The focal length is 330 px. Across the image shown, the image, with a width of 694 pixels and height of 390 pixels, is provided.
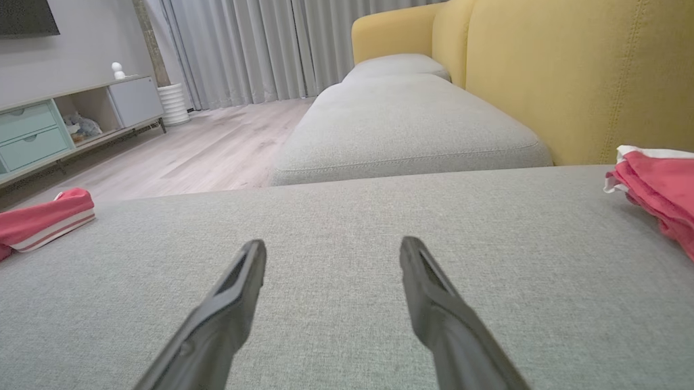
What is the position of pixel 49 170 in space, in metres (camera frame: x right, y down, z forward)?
(-2.072, -0.177, 2.177)

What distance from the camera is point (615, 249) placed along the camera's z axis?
257mm

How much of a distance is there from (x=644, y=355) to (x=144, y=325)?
1.039ft

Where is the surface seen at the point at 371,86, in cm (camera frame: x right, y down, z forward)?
(8.6, -38.4, 123.1)

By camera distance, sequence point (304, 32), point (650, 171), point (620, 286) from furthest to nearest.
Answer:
point (304, 32) → point (650, 171) → point (620, 286)

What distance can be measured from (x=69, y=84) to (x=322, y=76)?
2.23 meters

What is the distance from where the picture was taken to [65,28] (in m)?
2.37

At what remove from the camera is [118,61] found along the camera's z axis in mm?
2832

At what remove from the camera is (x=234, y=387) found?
18.1cm

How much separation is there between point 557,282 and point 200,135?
9.160ft

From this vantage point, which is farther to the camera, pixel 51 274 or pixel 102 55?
pixel 102 55

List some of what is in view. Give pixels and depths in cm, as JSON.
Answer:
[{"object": "red clothing", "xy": [693, 212], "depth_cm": 23.3}]

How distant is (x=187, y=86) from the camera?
3794 mm

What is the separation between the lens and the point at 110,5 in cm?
279.3

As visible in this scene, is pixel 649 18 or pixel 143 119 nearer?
pixel 649 18

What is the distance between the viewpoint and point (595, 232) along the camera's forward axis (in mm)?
281

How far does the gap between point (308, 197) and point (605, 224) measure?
0.30 m

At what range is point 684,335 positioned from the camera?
0.18 metres
